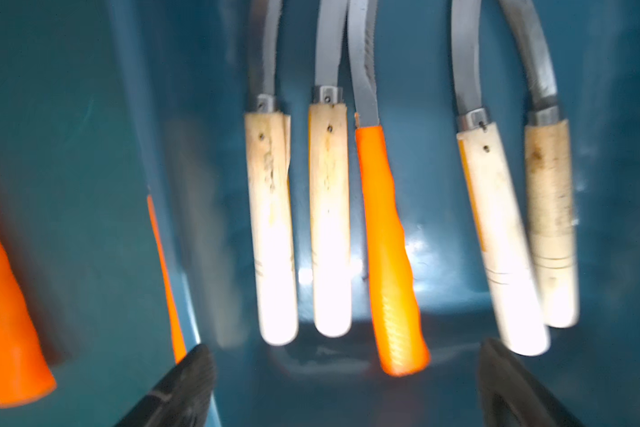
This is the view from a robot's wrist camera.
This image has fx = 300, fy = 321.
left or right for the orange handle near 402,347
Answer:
right
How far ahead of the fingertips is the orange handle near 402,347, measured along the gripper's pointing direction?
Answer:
~65 mm
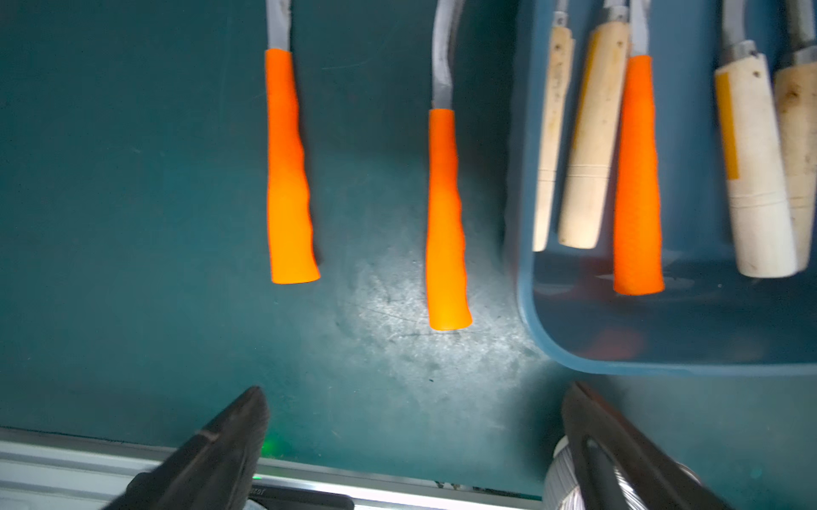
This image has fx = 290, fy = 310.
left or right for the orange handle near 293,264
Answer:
left
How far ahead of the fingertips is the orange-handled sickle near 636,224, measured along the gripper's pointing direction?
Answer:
~113 mm
